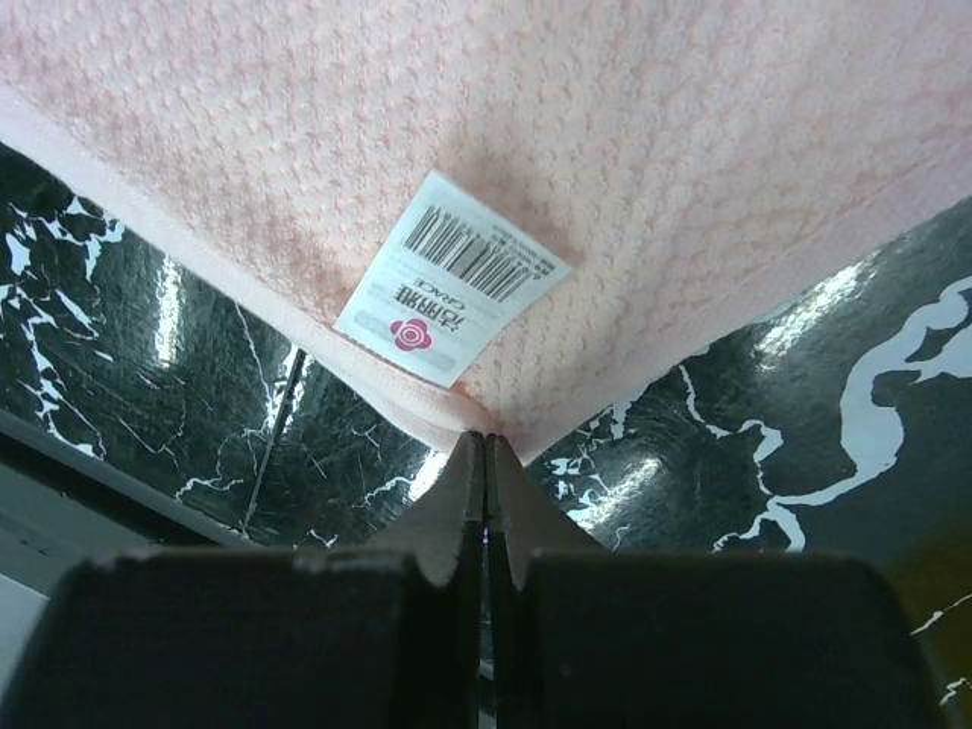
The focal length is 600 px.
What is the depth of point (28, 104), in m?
0.123
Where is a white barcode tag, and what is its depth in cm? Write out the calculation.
Position in the image: (454, 278)
Edges: (382, 247), (501, 330)
Apparent span = sqrt((501 - 382)^2 + (330 - 247)^2) = 145 px
Physical span: about 3.0 cm
Distance = focal length * physical span / apparent span = 600 * 3.0 / 145 = 12.4 cm
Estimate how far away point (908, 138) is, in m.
0.090
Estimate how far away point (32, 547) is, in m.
0.289
